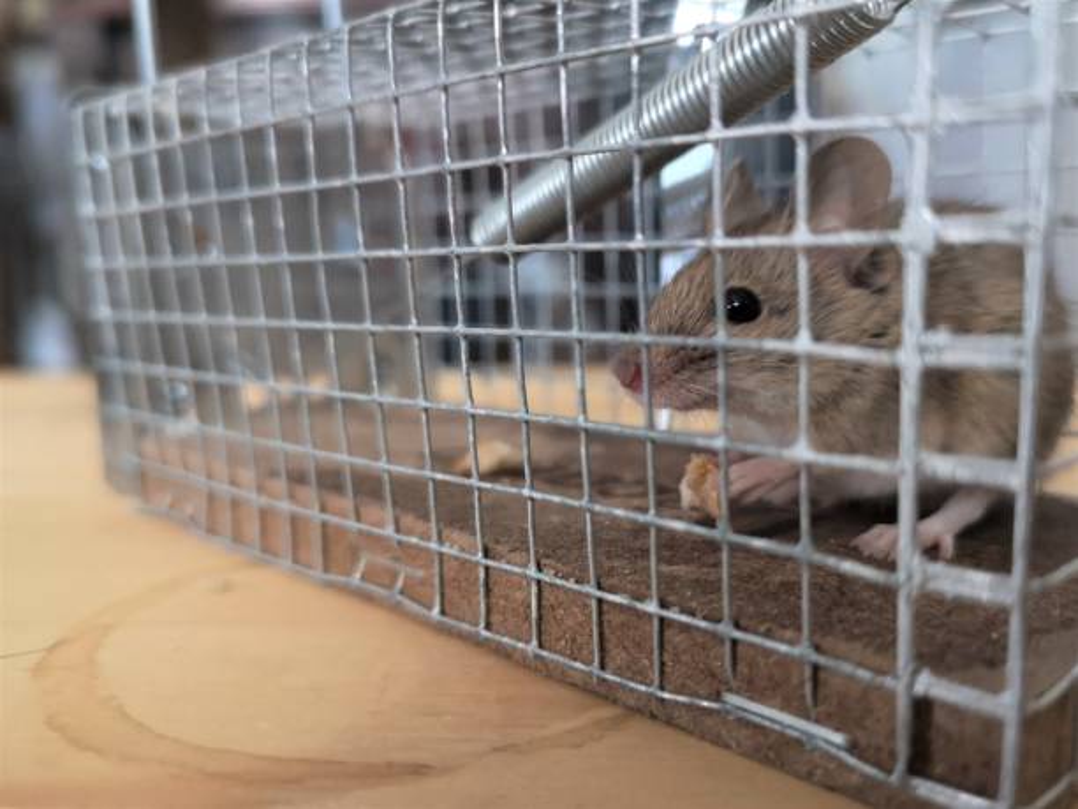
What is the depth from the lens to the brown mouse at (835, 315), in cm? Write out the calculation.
Edges: (700, 250), (1044, 460)
Physical size parallel to the image plane ≈ 5.4 cm
Size in pixels = sqrt((1044 - 700)^2 + (460 - 250)^2) = 403 px
Focal length ≈ 780 px
Distance = focal length * physical size / size in pixels = 780 * 5.4 / 403 = 10.5 cm
